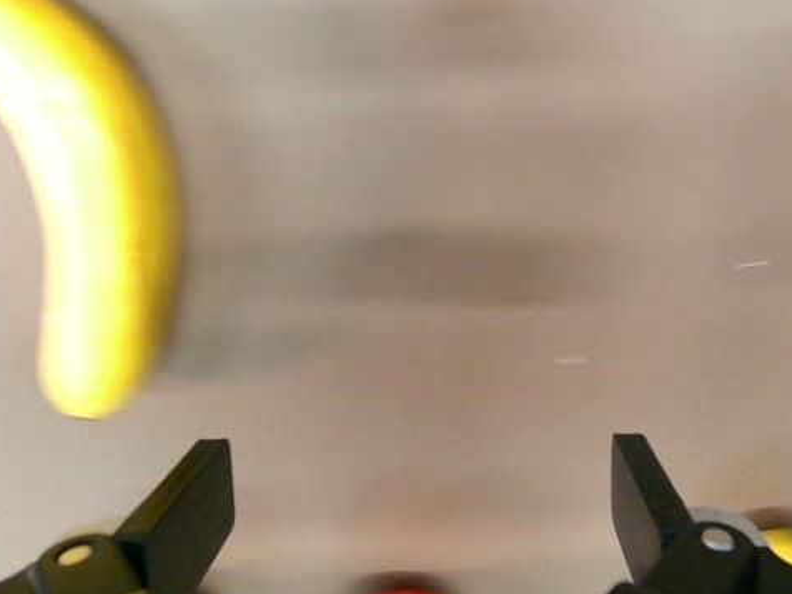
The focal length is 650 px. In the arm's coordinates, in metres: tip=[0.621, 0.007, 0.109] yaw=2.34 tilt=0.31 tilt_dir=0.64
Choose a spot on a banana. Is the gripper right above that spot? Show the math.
Banana: pixel (87, 202)
Going straight down, the gripper lands at: (451, 246)
Error right in the image: about -0.129 m
Error up in the image: about 0.035 m
Image right, in the arm's axes = (cos(yaw), sin(yaw)) = (cos(2.34), sin(2.34)) = (-0.696, 0.718)
Image up, in the arm's axes = (-sin(yaw), cos(yaw)) = (-0.718, -0.696)
Move = error right * image right + error up * image up = -0.129 * (-0.696, 0.718) + 0.035 * (-0.718, -0.696) = (0.065, -0.117) m
New position = tip + move = (0.621, 0.007) + (0.065, -0.117) = (0.686, -0.110) m
Length of the move = sqrt(0.065^2 + (-0.117)^2) = 0.134 m
Lined up (within 0.02 m)? 0.134 >= 0.02, so no
